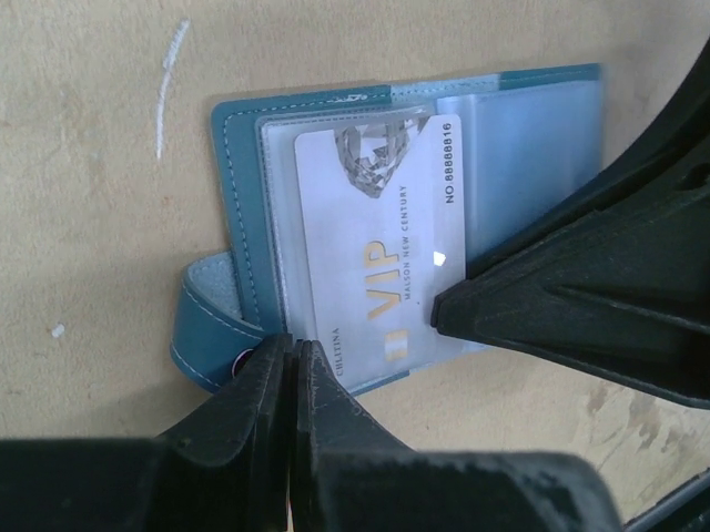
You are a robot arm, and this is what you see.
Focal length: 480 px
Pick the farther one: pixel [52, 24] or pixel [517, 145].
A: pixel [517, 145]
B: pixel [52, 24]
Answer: A: pixel [517, 145]
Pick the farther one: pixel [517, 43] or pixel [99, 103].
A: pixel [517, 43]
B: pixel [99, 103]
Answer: A: pixel [517, 43]
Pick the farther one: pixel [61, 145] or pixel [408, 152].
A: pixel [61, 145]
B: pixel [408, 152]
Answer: B: pixel [408, 152]
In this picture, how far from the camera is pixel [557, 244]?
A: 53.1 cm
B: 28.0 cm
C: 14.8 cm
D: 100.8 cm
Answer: C: 14.8 cm
